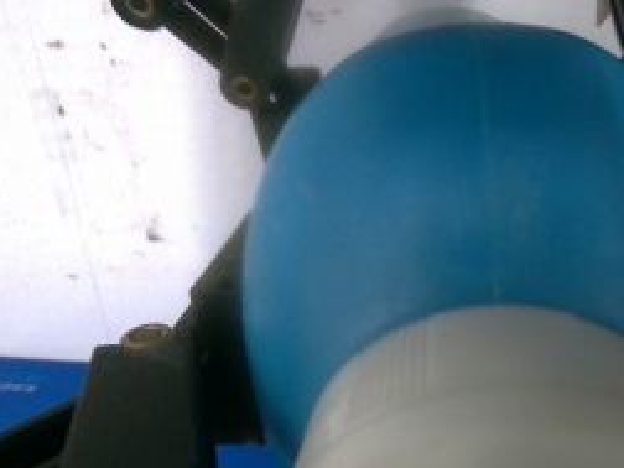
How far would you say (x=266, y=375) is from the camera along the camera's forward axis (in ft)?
0.285

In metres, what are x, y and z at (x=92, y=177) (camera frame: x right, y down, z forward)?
(-0.111, -0.030, 0.297)

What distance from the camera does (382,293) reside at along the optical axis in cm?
7.4

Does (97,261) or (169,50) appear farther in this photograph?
(97,261)

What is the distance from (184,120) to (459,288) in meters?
0.229

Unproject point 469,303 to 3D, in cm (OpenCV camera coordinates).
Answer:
(2.1, 0.9, 7.0)

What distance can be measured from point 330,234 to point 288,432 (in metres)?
0.032

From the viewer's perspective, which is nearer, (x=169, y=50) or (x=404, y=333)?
(x=404, y=333)

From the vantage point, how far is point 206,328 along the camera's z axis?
94 millimetres

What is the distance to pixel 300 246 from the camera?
82mm

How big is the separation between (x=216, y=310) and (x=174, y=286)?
227 mm

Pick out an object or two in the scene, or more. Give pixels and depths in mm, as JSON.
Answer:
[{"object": "blue bottle", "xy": [484, 206], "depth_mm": 70}, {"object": "pale grey cap", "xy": [516, 414], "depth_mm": 51}]

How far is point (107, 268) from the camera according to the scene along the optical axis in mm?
318

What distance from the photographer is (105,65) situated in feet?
0.892

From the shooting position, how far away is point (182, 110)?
0.894 feet

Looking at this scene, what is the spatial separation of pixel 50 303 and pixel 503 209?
0.321m

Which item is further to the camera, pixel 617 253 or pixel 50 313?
pixel 50 313

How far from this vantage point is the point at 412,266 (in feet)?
0.236
